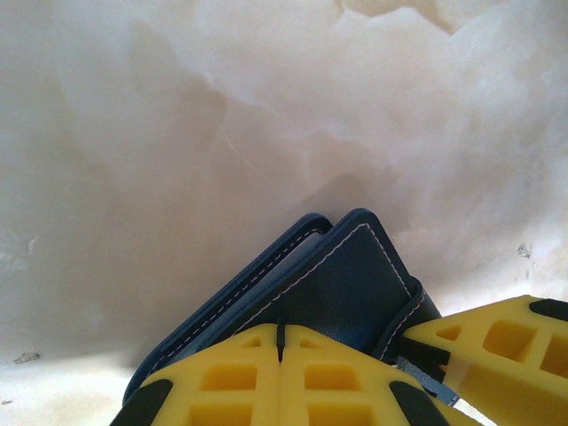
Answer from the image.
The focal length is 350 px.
Checking the surface at 375,250 against the surface at 224,369, the farther from the camera turns out to be the surface at 375,250.
Checking the surface at 74,327 against the surface at 557,159, the farther from the camera turns out to be the surface at 557,159.
A straight line from the surface at 224,369 to the surface at 198,50 would be 7 cm long.
The range from the camera to the surface at 198,50 is 7 cm.
The range from the camera to the surface at 281,278 is 9 cm.
As the crow flies, the surface at 140,252 to the surface at 281,278 is 3 cm.
The depth of the surface at 140,252 is 8 cm.
